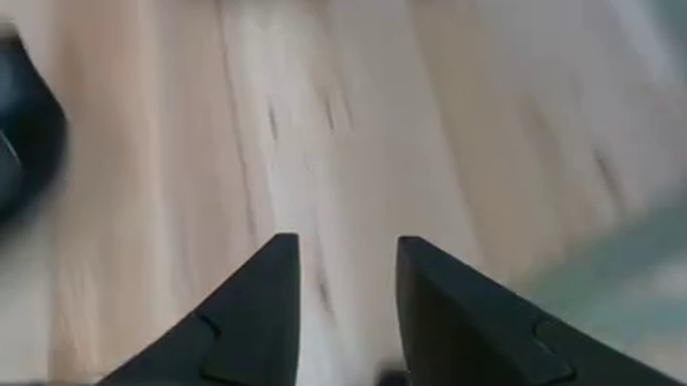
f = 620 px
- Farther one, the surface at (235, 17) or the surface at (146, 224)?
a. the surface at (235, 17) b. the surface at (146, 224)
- a
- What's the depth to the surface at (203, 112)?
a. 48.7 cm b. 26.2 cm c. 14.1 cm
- b
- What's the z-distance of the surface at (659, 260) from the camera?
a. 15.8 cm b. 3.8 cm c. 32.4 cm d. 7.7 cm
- a
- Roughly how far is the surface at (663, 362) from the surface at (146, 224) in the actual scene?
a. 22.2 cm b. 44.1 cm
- a
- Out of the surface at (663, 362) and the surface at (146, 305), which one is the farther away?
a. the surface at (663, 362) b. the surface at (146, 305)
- a
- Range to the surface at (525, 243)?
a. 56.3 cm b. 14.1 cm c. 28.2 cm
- c
